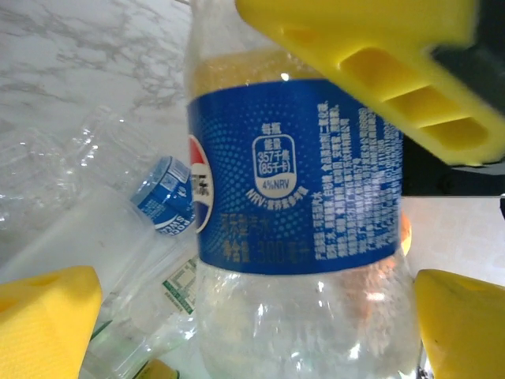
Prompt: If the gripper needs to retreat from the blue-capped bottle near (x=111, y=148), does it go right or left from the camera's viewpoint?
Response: Right

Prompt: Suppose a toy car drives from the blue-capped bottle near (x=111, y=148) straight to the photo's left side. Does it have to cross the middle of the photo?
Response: No

